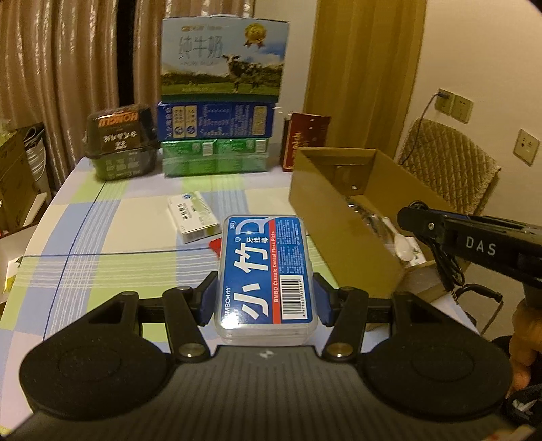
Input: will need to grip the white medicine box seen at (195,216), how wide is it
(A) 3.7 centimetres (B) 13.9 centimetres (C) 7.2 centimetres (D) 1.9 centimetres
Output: (C)
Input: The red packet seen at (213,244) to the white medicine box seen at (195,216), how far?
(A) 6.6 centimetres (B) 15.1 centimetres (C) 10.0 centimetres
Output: (A)
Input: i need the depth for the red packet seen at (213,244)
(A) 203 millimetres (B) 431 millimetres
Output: (B)
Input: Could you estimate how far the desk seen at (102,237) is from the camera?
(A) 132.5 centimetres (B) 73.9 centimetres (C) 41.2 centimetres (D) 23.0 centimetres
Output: (C)
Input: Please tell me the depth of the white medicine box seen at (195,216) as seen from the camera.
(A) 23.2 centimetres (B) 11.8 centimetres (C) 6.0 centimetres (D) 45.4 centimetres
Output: (D)
